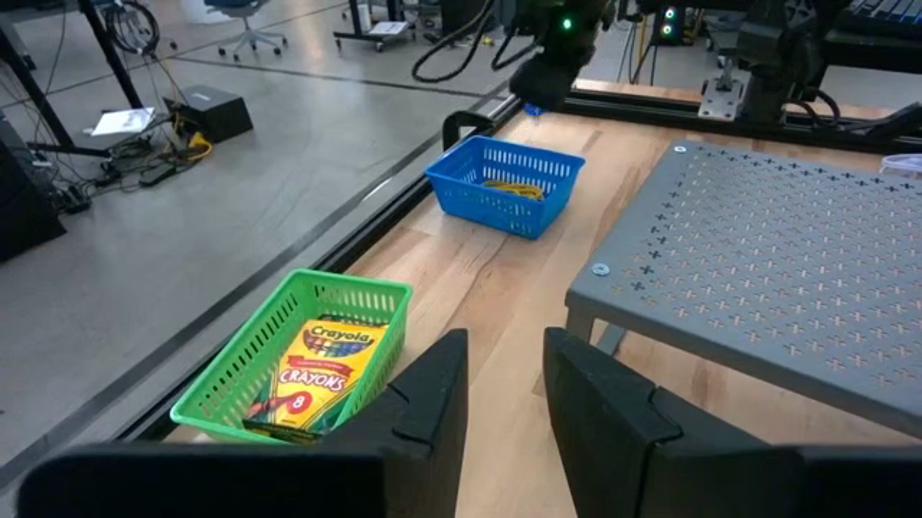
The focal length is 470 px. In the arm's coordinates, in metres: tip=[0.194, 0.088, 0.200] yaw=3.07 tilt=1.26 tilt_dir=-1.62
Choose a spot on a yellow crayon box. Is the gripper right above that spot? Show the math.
Yellow crayon box: pixel (324, 366)
Going straight down, the gripper lands at: (511, 511)
Gap right in the picture ≈ -0.128 m
Gap up in the picture ≈ 0.151 m
Picture right, in the arm's axes = (cos(yaw), sin(yaw)) = (cos(3.07), sin(3.07)) = (-0.997, 0.072)
Picture up, in the arm's axes = (-sin(yaw), cos(yaw)) = (-0.072, -0.997)
Move = gap right * picture right + gap up * picture up = -0.128 * (-0.997, 0.072) + 0.151 * (-0.072, -0.997) = (0.117, -0.160) m
Goal = tip + move = (0.194, 0.088) + (0.117, -0.160) = (0.311, -0.072) m
Length of the move = sqrt(0.117^2 + (-0.160)^2) = 0.198 m
Lined up (within 0.02 m)? 0.198 >= 0.02, so no
